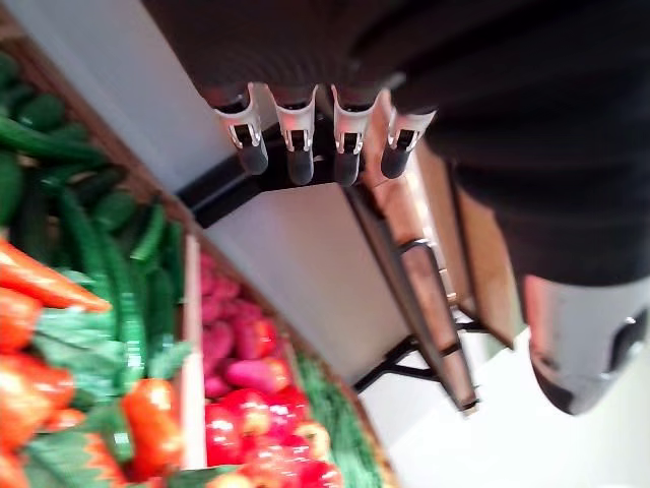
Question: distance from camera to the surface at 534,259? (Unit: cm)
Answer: 8.3 cm.

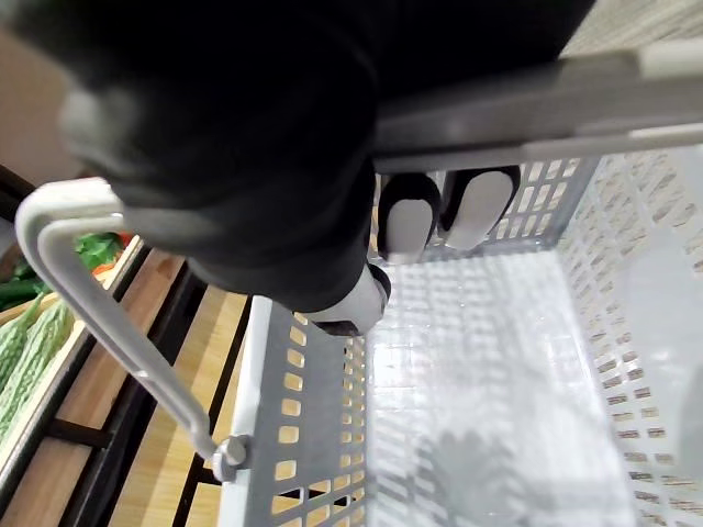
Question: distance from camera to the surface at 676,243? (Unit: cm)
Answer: 19.9 cm.

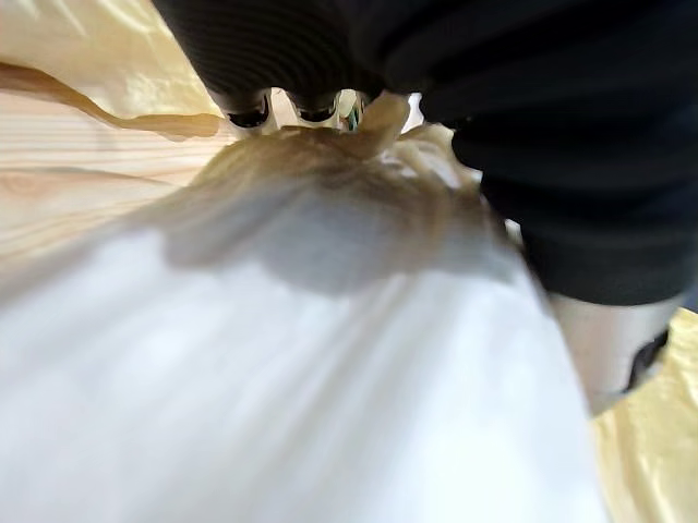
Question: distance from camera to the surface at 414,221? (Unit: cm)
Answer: 7.8 cm.

